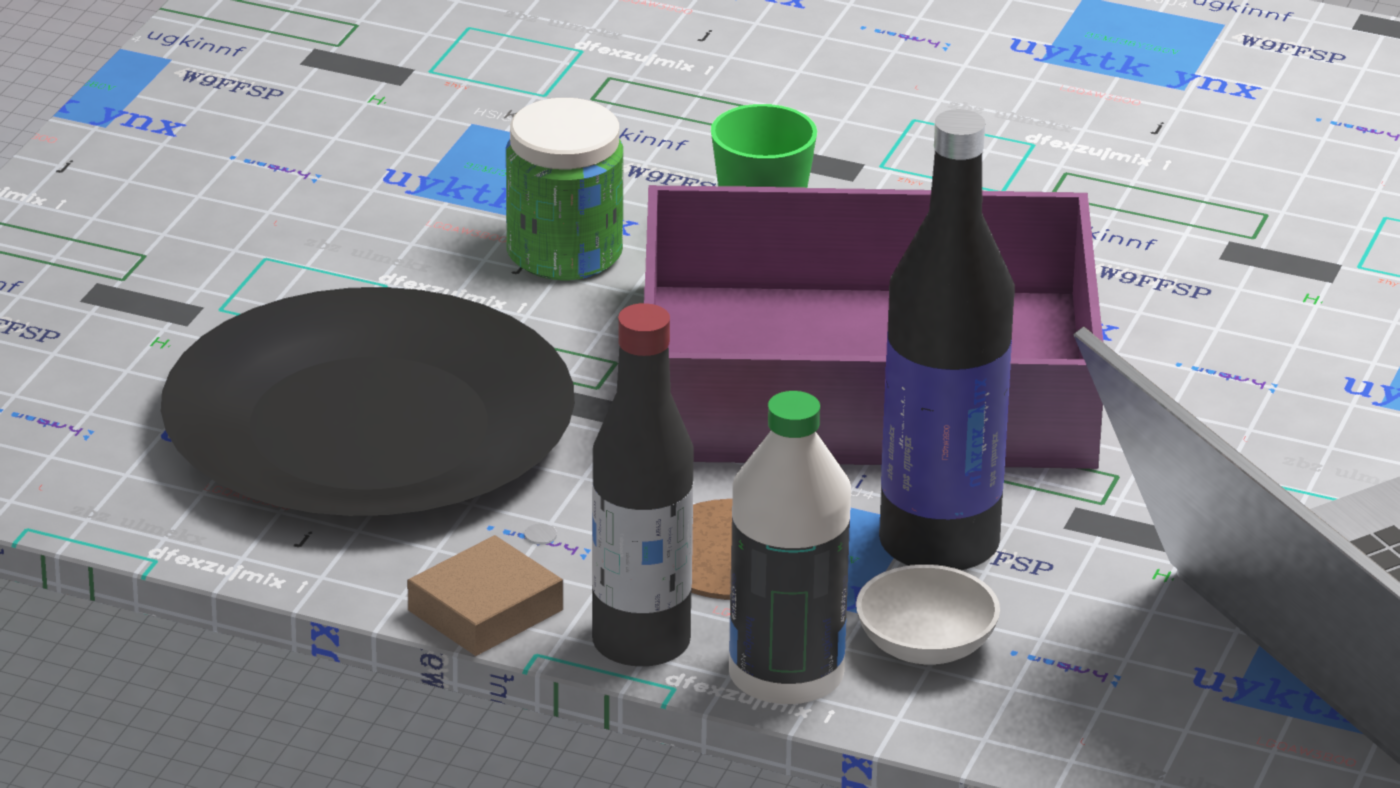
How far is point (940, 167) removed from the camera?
296.8cm

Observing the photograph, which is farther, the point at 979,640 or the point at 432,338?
the point at 432,338

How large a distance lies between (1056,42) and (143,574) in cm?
90.9

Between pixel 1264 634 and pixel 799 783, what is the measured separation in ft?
3.529

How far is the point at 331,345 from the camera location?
3.287m

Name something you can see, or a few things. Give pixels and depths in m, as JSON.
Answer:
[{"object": "bottle", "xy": [642, 504], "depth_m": 2.944}, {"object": "plate", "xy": [367, 401], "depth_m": 3.239}]

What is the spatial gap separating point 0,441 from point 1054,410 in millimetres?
675

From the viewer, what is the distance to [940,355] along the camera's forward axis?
9.871ft

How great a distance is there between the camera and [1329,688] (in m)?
2.967

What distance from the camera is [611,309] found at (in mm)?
3343

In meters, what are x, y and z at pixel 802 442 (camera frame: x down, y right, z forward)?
(0.028, 0.060, 2.905)

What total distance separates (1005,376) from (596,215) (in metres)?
0.411

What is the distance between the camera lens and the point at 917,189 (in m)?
3.477

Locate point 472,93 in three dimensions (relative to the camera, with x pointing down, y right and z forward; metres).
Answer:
(-0.215, -0.163, 3.580)

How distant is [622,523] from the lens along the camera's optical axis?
295.5 centimetres

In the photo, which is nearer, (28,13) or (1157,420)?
(1157,420)

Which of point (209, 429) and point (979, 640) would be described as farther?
point (209, 429)

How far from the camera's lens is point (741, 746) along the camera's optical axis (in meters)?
2.972
